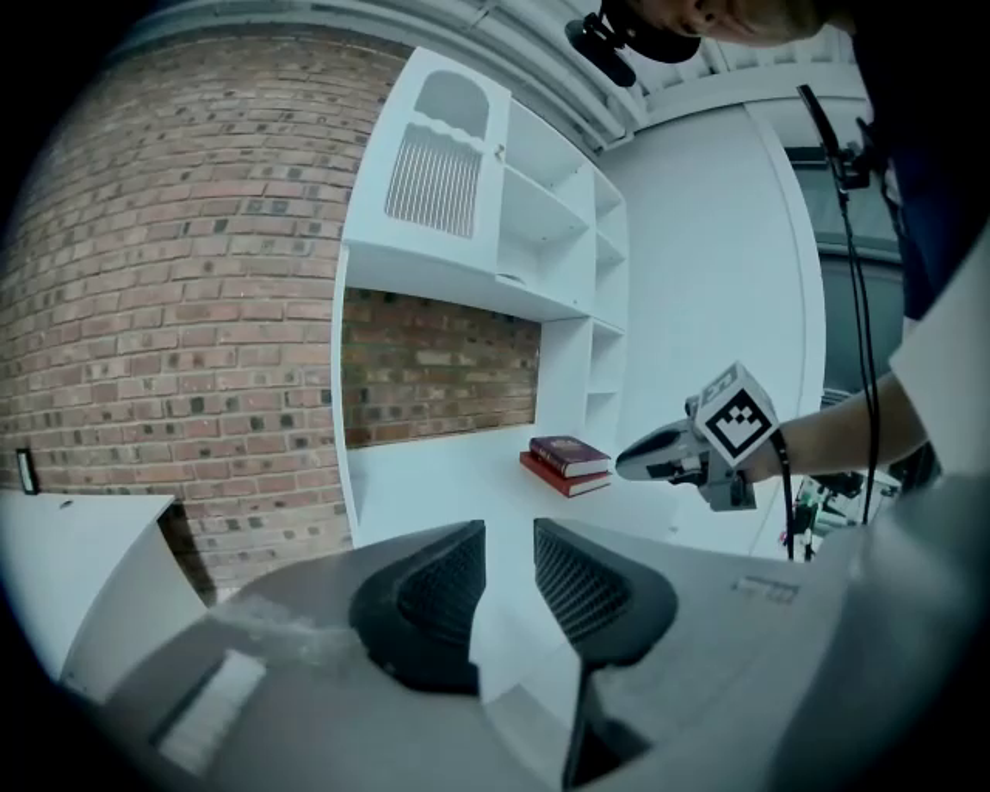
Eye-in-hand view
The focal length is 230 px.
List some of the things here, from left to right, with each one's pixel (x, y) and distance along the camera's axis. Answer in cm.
- white desk: [402, 488]; 54.9 cm
- red book: [570, 488]; 55.4 cm
- red book: [570, 457]; 61.5 cm

